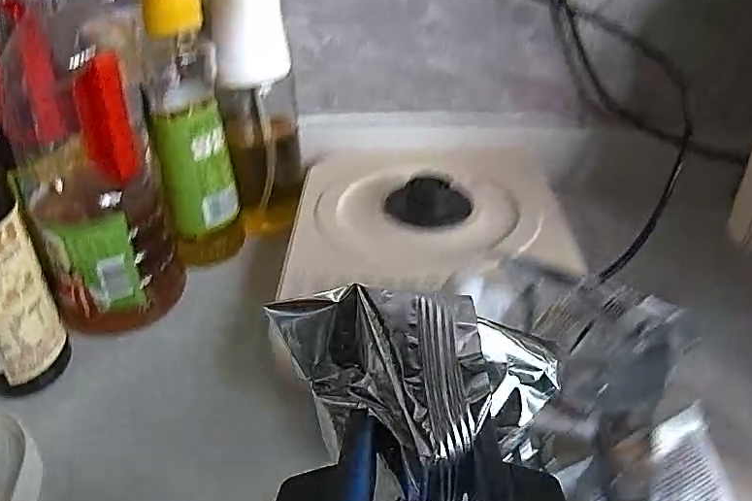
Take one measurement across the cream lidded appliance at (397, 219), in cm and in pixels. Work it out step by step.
Real size ≈ 17.3 cm
Edges: (293, 227), (560, 208)
Size in pixels = √((560 - 293)² + (227 - 208)²) = 268 px
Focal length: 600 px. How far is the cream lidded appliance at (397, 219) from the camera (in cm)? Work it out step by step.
Distance from the camera = focal length · real size / size in pixels = 600 · 17.3 / 268 = 38.7 cm
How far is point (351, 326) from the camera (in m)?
0.13
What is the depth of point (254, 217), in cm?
39.8
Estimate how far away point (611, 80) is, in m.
0.43
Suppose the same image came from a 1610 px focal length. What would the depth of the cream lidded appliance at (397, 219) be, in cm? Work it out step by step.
Distance from the camera = focal length · real size / size in pixels = 1610 · 17.3 / 268 = 103.9 cm
